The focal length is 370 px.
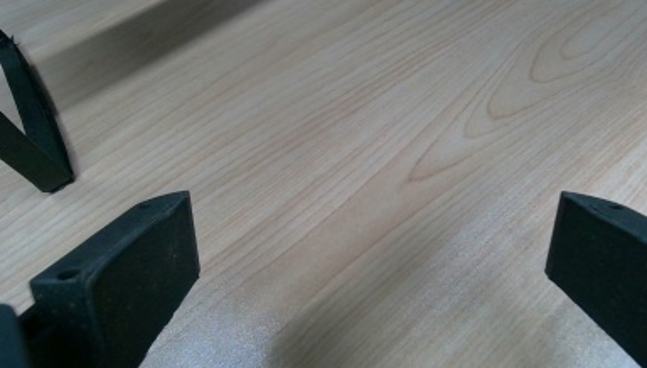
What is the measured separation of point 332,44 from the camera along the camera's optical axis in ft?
0.560

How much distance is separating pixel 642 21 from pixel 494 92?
0.072 metres

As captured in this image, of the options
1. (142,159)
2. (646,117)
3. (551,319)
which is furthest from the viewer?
(142,159)

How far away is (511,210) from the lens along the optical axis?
0.337ft

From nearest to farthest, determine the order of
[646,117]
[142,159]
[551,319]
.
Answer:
1. [551,319]
2. [646,117]
3. [142,159]

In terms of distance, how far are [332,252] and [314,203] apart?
0.061 ft

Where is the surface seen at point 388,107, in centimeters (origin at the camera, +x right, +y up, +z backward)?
(2.5, 2.9, -13.8)

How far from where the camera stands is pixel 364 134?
13.1 cm

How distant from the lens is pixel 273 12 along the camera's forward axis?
7.94 inches

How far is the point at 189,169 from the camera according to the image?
13.7cm

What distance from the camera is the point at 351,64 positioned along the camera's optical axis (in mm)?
158

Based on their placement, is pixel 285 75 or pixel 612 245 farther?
pixel 285 75

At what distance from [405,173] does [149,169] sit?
9.6 centimetres

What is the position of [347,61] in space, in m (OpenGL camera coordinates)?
(0.011, 0.054, -0.160)

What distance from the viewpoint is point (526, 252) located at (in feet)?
0.311

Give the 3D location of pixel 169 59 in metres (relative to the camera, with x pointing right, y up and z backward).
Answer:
(-0.079, 0.064, -0.190)

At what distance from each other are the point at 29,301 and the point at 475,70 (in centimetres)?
16.9

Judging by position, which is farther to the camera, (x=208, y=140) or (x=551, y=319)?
(x=208, y=140)

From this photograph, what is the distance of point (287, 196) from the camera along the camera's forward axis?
0.120 meters

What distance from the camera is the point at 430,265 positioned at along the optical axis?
97 mm

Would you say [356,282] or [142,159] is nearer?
[356,282]

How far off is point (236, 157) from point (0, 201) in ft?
0.318

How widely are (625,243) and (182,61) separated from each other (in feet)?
0.625
